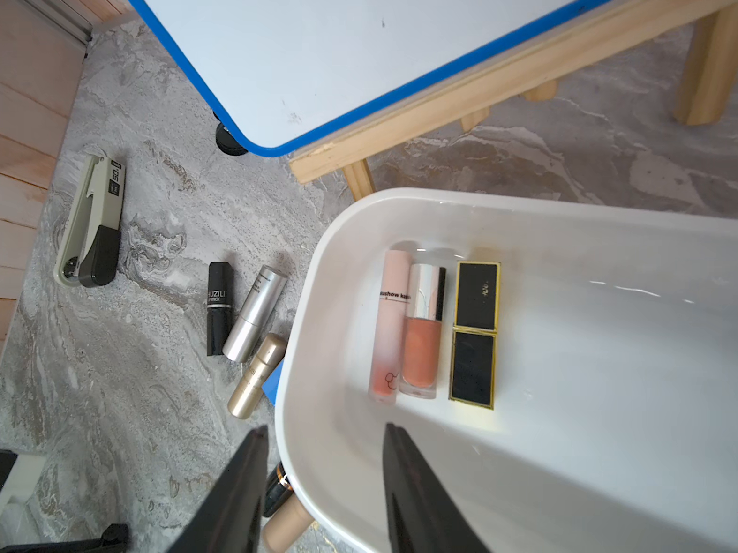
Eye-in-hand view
Question: Is the pink tube at (389, 331) within a radius of 8 cm around the gripper fingertips?
Answer: no

Question: In which direction and by how much should the end effector translate sideways to align with the white storage box at (305, 309)?
Answer: 1.9 cm left

Question: Compute the distance along the gripper's forward axis from the finger tips to the white storage box at (305, 309).
Answer: 8.7 cm

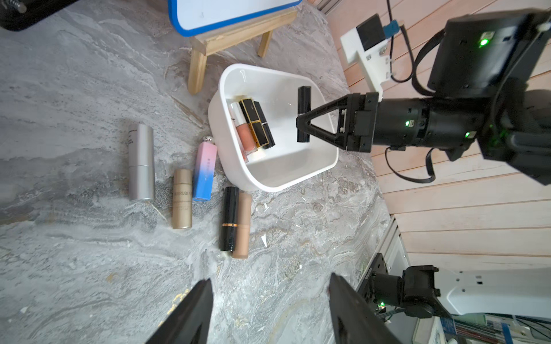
Question: Is the black lipstick at (304, 101) within a radius of 50 cm around the gripper fingertips?
Answer: yes

